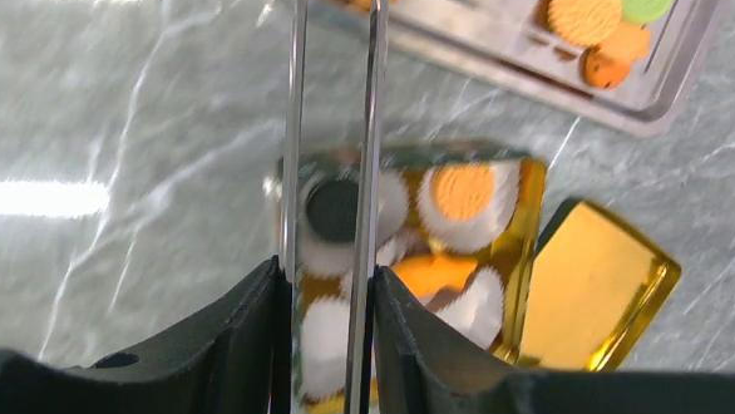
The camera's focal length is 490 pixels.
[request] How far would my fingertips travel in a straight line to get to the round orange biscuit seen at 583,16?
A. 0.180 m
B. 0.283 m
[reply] B. 0.283 m
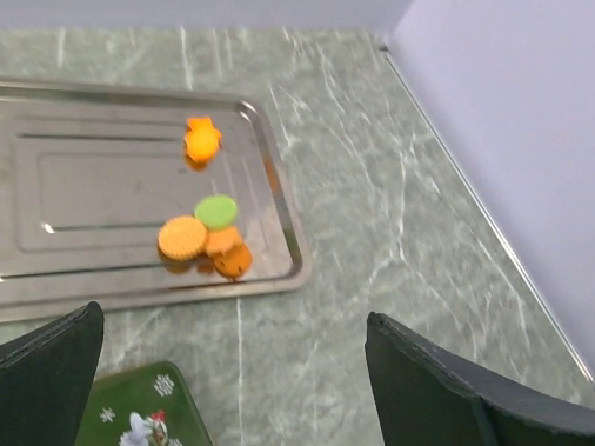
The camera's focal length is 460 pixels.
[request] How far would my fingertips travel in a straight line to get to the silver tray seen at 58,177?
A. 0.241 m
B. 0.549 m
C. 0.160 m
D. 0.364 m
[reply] D. 0.364 m
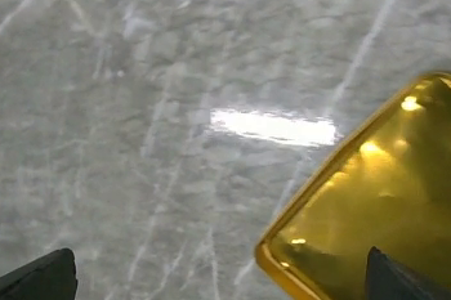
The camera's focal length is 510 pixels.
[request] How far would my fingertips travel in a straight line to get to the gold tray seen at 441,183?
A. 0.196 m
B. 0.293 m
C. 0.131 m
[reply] A. 0.196 m
